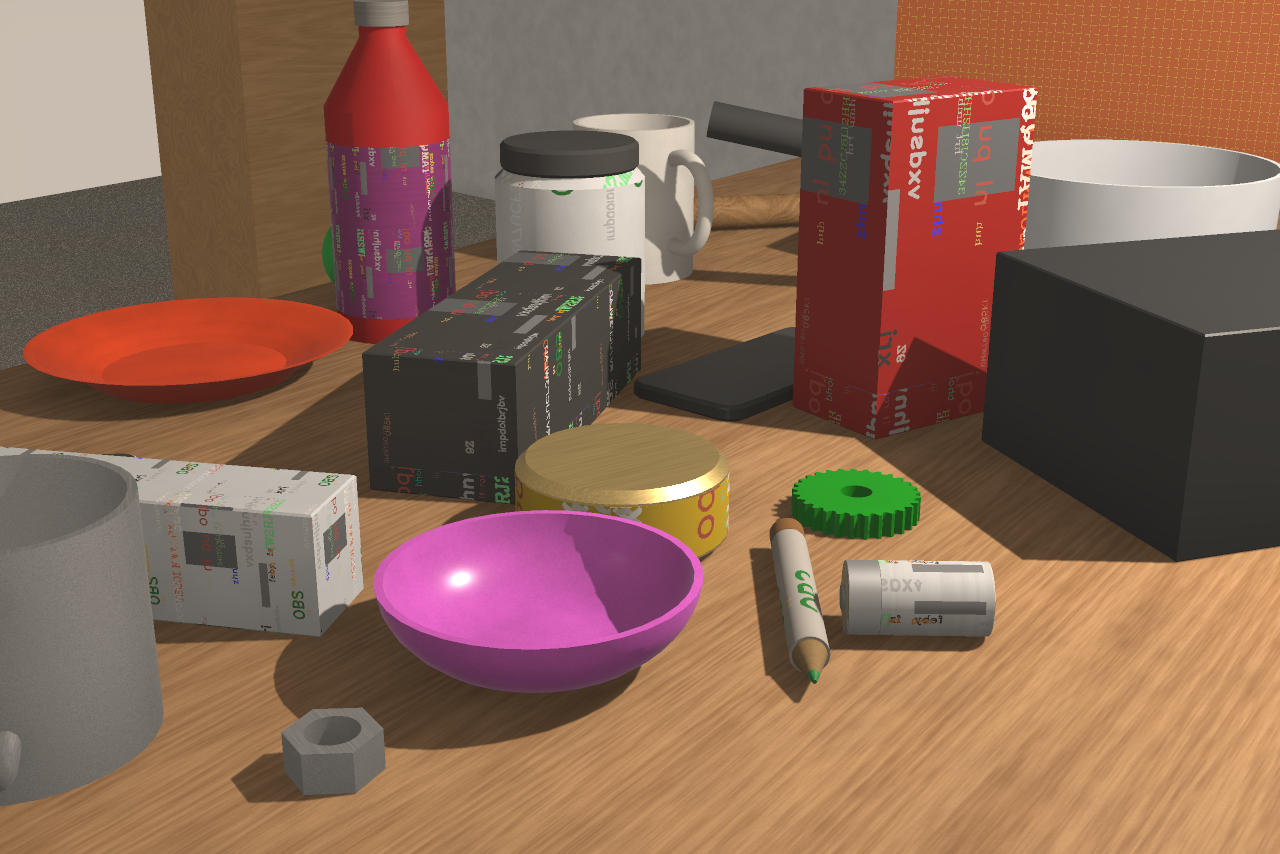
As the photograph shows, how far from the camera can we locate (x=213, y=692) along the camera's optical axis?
49.6 centimetres

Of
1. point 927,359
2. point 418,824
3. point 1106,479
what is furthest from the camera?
point 927,359

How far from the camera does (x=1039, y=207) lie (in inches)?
33.86

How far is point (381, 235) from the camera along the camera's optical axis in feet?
2.807

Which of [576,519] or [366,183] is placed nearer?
[576,519]

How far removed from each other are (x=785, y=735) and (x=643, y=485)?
0.437 ft

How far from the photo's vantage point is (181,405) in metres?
0.773

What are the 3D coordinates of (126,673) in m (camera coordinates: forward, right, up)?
(0.450, -0.151, -0.073)

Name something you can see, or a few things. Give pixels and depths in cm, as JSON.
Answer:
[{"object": "bowl", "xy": [538, 598], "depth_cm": 54.9}, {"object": "box", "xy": [905, 245], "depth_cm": 70.0}]

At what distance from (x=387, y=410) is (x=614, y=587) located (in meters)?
0.155

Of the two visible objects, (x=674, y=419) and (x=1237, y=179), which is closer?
(x=674, y=419)

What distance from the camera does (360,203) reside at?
852 mm

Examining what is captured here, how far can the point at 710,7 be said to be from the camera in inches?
180.40

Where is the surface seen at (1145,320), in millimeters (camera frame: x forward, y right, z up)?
(595, 197, 41)

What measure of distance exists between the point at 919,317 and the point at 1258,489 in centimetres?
18.2

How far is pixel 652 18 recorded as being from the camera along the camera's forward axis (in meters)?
4.759

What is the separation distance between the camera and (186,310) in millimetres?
883

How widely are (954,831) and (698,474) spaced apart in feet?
0.648
